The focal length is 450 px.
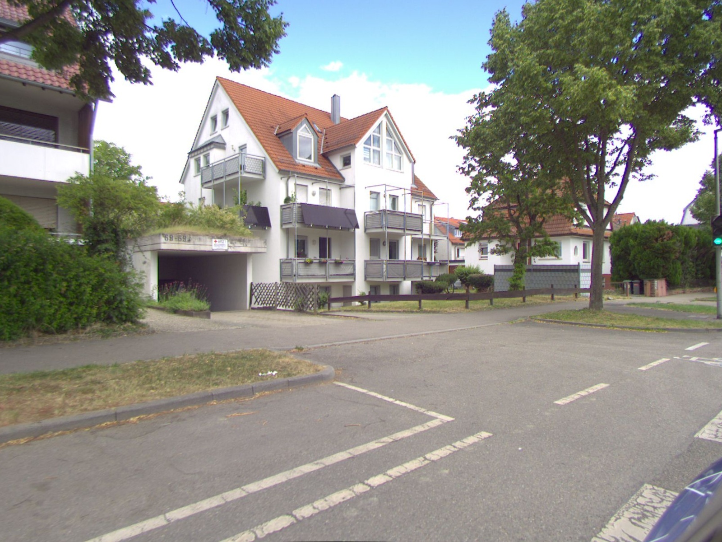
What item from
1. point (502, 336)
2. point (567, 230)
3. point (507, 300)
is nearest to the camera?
point (502, 336)

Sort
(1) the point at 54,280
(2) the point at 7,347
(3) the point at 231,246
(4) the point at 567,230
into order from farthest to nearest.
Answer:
(4) the point at 567,230
(3) the point at 231,246
(1) the point at 54,280
(2) the point at 7,347

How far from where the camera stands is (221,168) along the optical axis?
2449cm

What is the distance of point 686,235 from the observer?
30489mm

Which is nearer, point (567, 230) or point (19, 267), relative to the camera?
point (19, 267)

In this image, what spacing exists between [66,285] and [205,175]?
19.6 meters

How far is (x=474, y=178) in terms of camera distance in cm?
2261

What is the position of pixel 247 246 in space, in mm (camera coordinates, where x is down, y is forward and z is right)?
(-874, 16531, -4240)

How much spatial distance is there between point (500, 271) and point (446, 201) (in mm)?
7285

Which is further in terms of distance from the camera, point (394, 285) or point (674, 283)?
point (674, 283)

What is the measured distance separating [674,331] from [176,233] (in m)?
14.7

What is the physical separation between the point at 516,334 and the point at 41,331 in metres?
9.69

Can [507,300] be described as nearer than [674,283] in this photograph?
Yes

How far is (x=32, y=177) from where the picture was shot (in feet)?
43.7

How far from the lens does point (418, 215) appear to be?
27.1m

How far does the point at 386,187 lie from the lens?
82.1 ft

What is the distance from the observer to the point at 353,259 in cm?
2541

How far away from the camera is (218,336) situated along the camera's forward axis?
336 inches

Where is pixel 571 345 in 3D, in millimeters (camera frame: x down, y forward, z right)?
(1460, 9392, 4300)

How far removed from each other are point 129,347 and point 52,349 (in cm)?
111

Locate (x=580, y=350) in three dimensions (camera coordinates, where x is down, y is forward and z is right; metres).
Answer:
(1.46, 8.77, 4.18)

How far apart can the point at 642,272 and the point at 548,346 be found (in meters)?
26.2

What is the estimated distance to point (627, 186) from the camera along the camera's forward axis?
14.7 metres
